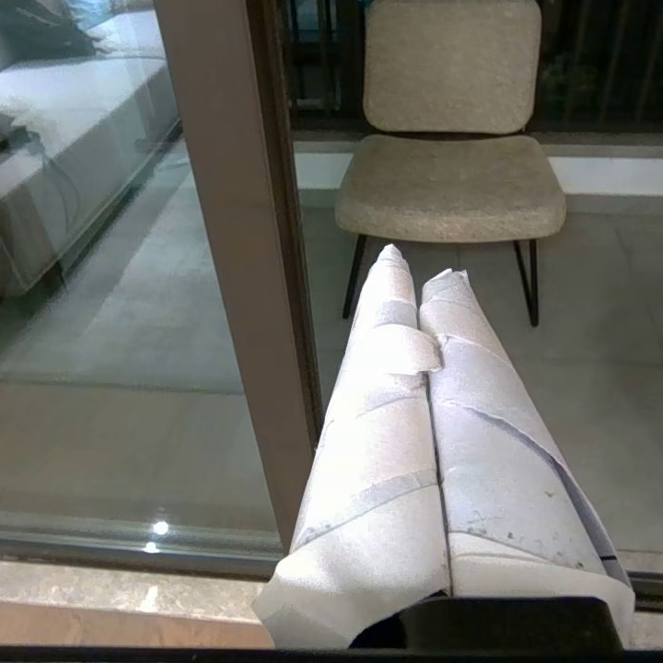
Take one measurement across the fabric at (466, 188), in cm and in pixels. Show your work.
Real size: about 58.2 cm
Opposite edges: (341, 188), (561, 189)
Size in pixels = sqrt((561 - 341)^2 + (189 - 188)^2) = 220 px
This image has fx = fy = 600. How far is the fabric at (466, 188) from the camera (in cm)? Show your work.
Depth = focal length * real size / size in pixels = 600 * 58.2 / 220 = 158.7 cm
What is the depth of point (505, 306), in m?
1.777
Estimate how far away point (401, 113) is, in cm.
181.1
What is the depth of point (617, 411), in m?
1.499
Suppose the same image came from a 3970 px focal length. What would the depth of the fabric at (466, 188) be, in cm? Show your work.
Depth = focal length * real size / size in pixels = 3970 * 58.2 / 220 = 1050.2 cm
